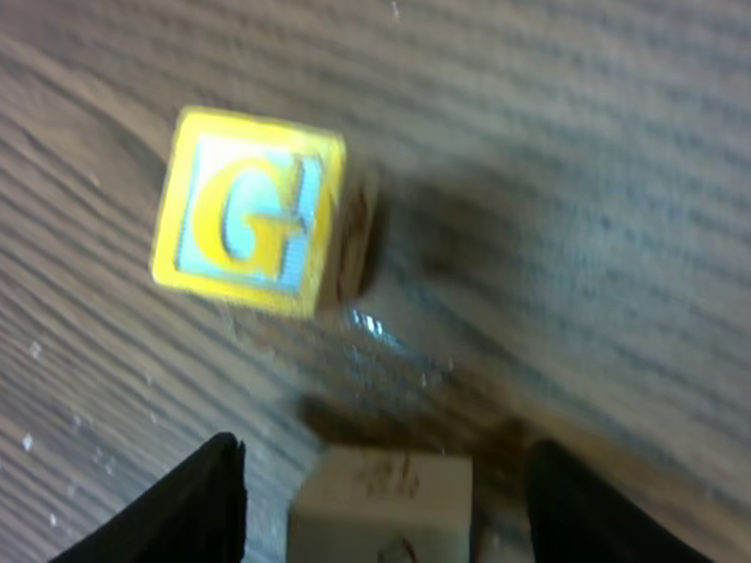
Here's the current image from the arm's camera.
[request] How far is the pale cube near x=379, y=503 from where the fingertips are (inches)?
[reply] 0.4
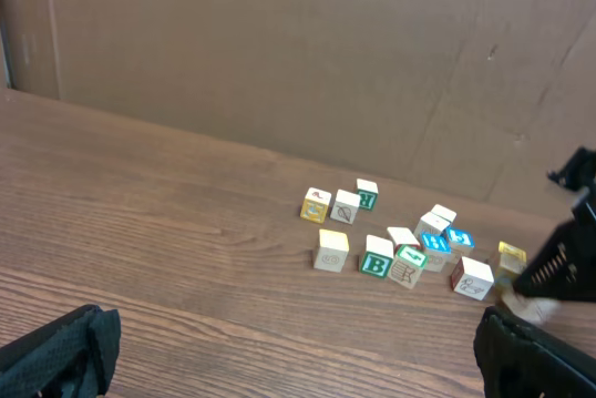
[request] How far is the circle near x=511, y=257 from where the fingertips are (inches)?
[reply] 16.6
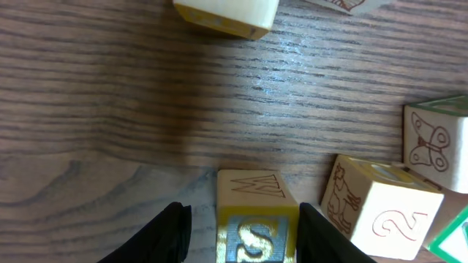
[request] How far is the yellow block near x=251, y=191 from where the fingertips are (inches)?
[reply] 0.5
